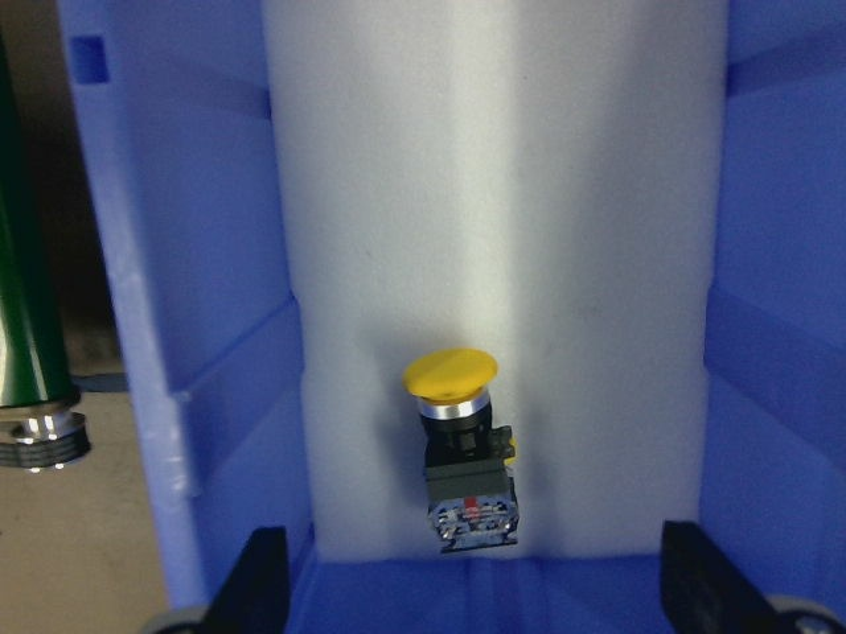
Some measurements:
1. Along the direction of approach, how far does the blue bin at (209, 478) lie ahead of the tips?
Approximately 1.3 in.
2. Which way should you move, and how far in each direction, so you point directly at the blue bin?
I'd say 3.1 in left and 0.1 in up.
